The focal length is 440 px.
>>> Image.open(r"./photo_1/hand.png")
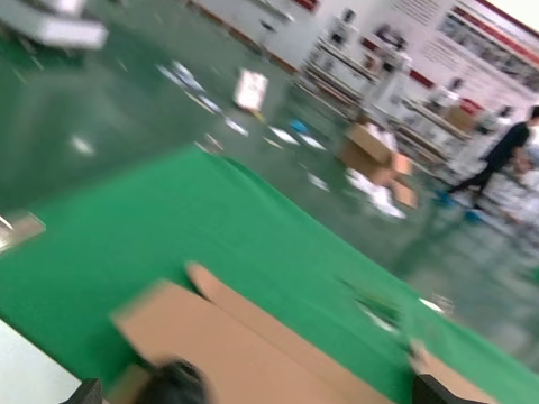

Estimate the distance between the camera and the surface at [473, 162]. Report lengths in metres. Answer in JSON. {"result_m": 7.16}
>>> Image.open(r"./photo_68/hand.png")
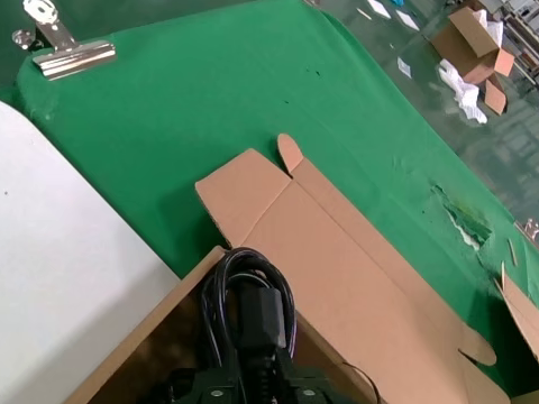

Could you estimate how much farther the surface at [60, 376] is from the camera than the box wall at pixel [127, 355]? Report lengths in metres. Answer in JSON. {"result_m": 0.04}
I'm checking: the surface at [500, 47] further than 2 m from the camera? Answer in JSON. {"result": true}
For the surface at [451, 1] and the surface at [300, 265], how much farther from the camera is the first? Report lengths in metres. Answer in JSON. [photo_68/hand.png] {"result_m": 5.57}
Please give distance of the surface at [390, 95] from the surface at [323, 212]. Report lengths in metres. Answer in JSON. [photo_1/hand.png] {"result_m": 4.53}
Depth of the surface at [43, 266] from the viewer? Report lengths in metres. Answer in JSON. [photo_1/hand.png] {"result_m": 0.39}
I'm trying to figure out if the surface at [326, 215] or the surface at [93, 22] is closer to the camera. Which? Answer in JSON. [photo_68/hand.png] {"result": "surface at [326, 215]"}
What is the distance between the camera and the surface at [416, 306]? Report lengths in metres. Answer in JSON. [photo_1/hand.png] {"result_m": 0.79}
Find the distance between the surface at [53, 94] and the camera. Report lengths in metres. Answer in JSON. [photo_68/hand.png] {"result_m": 0.31}
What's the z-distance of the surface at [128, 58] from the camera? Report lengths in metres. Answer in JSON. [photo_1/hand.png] {"result_m": 3.60}
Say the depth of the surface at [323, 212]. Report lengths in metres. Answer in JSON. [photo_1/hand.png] {"result_m": 3.29}
